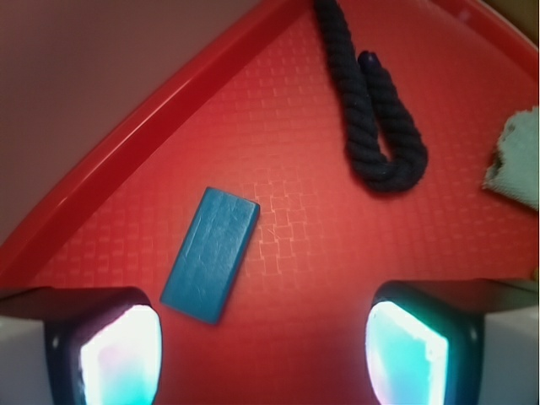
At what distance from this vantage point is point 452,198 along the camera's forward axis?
0.16 meters

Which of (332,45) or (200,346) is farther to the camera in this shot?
(332,45)

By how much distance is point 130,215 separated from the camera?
15.8 cm

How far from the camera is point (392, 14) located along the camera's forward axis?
0.19 meters

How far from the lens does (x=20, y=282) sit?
0.480 feet

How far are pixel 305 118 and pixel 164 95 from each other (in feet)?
0.28

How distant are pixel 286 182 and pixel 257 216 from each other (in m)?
0.03

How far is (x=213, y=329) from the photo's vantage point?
5.60 inches

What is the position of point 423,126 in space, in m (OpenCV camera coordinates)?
(0.105, -0.051, 0.170)

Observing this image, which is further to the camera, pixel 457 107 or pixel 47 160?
pixel 457 107

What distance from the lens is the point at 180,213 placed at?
15.7 cm

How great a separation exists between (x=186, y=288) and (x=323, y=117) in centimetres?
12.7

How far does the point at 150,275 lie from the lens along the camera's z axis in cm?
14.9

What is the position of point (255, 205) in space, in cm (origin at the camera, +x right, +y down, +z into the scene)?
(-0.1, -0.1, 14.3)

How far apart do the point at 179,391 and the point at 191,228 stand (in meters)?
0.08

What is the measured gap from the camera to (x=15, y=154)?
0.13 m

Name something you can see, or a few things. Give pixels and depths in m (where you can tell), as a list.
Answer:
- folded rope (371,117)
- cloth (516,160): 0.157 m
- blue block (211,254): 0.138 m
